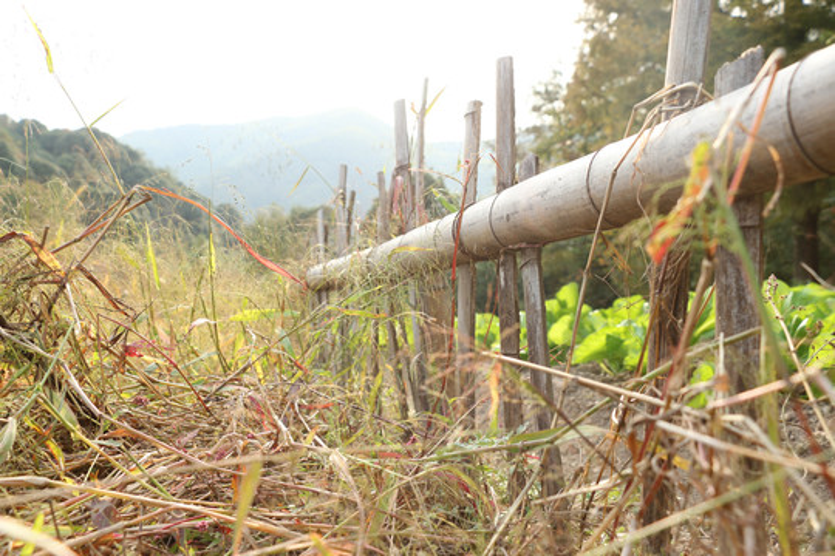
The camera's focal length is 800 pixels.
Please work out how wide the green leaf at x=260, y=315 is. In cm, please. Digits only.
2.1
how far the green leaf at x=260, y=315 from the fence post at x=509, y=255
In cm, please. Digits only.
61.5
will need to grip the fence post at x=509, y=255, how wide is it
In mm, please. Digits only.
32
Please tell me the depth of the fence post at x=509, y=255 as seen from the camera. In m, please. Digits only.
1.642
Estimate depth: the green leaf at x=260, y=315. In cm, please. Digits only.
187.2
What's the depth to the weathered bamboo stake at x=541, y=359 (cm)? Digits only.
156.5
